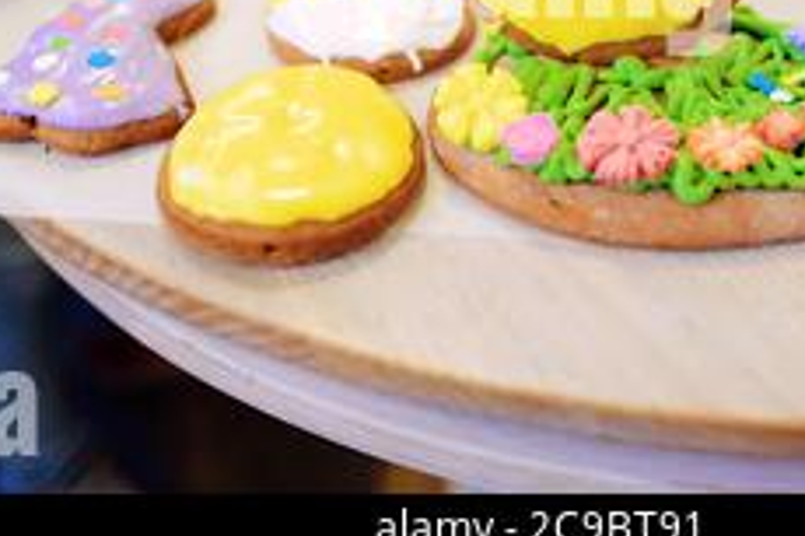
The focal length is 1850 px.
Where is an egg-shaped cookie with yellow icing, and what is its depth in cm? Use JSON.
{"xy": [292, 166], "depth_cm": 46.1}
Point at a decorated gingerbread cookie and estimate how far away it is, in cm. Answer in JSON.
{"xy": [684, 141], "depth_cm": 47.0}
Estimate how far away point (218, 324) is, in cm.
44.6
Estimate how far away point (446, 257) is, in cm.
45.8
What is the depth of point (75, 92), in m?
0.497
